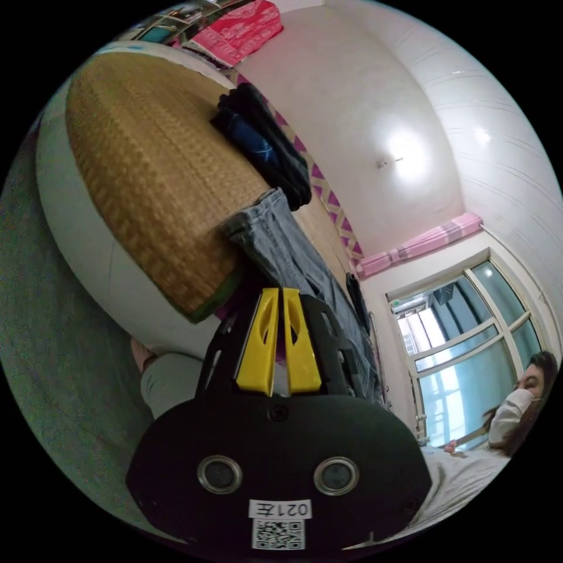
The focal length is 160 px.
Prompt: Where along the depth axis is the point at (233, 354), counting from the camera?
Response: Along the camera's viewing axis, the point at (233, 354) is 0.07 m out.

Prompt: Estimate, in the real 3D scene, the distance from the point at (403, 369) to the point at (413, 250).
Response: A straight line from the point at (403, 369) to the point at (413, 250) would be 1.39 m long.

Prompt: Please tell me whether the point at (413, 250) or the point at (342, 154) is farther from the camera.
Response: Seen from the camera, of the point at (413, 250) and the point at (342, 154) the further one is the point at (413, 250).

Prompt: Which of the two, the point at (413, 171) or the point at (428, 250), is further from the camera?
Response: Comparing the point at (428, 250) and the point at (413, 171), the more distant object is the point at (428, 250).

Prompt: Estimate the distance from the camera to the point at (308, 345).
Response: From the viewpoint of this photo, the point at (308, 345) is 0.08 m away.

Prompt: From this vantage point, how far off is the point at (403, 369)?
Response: In camera coordinates, the point at (403, 369) has a depth of 1.04 m.

